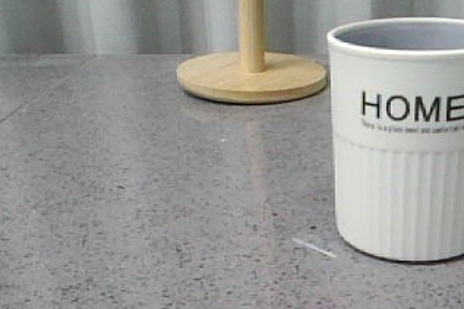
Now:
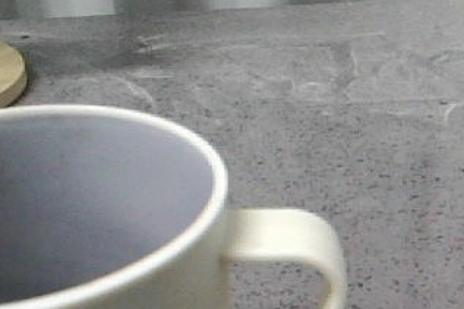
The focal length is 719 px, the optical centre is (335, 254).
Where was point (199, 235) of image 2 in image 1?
out of view
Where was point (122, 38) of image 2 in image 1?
hidden
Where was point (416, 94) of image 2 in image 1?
out of view
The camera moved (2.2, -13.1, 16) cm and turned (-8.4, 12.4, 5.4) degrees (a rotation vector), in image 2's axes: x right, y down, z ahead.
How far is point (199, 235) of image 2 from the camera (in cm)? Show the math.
In image 1: out of view, so can't triangulate
Depth ≈ 13.3 cm
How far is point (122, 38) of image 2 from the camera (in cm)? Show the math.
In image 1: hidden, so can't triangulate
Depth ≈ 48.8 cm
